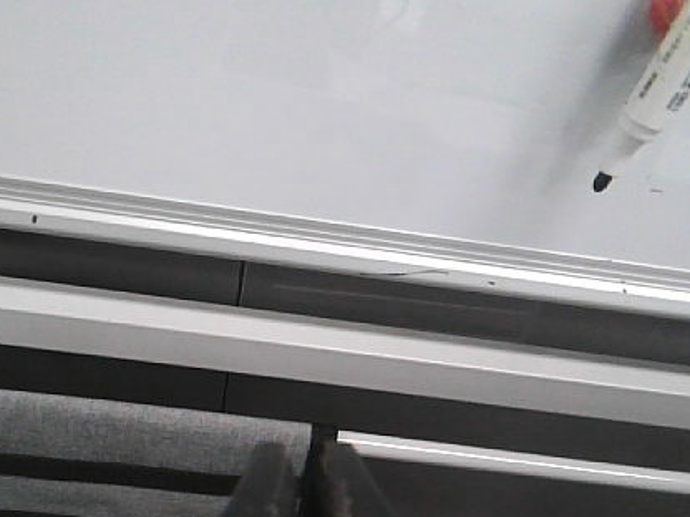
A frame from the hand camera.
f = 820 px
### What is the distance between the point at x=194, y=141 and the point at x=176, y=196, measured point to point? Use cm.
2.4

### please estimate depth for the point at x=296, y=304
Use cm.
33.2

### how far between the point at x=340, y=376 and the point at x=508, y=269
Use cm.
8.4

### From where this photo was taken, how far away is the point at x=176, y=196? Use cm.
30.2

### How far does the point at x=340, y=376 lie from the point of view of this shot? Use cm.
34.2

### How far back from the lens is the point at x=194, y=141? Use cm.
29.0

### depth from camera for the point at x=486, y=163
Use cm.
29.1

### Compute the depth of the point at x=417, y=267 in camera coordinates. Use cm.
30.9

